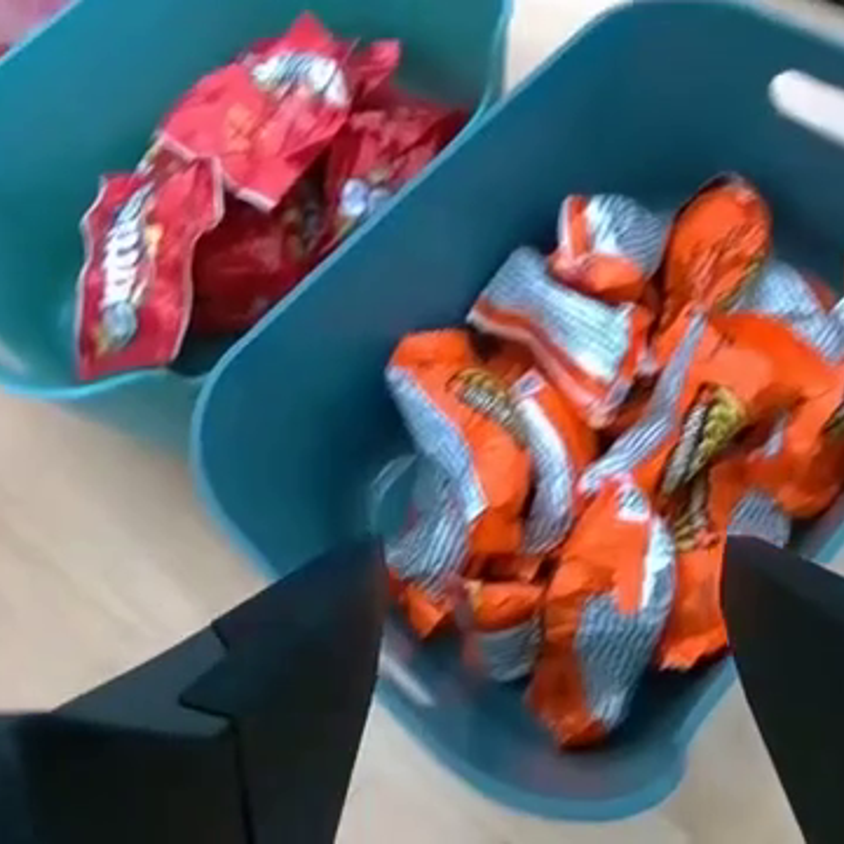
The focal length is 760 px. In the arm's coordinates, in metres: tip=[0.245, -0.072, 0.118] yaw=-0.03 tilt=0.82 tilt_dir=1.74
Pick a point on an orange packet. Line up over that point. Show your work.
Orange packet: at (610, 589)
Spot straight below the gripper: (605, 658)
Error right in the image ~ 0.003 m
Error up in the image ~ 0.015 m
Image right, in the arm's axes = (cos(yaw), sin(yaw)) = (cos(-0.03), sin(-0.03)) = (1.000, -0.030)
Image up, in the arm's axes = (-sin(yaw), cos(yaw)) = (0.030, 1.000)
Move = error right * image right + error up * image up = 0.003 * (1.000, -0.030) + 0.015 * (0.030, 1.000) = (0.003, 0.015) m
New position = tip + move = (0.245, -0.072) + (0.003, 0.015) = (0.248, -0.057) m
Length of the move = sqrt(0.003**2 + 0.015**2) = 0.015 m
Lined up to begin with (within 0.02 m)? 0.015 < 0.02, so yes
